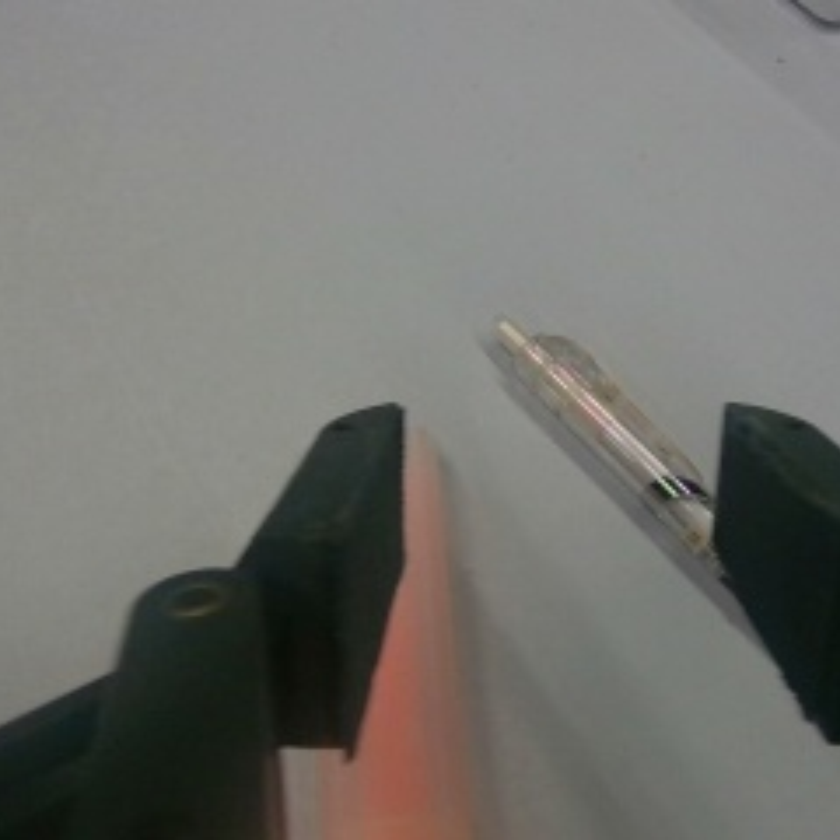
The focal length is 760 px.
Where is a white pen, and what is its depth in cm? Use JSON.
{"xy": [554, 369], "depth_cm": 17.6}
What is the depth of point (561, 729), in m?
0.149
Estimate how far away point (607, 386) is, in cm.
17.5
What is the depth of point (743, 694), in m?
0.154
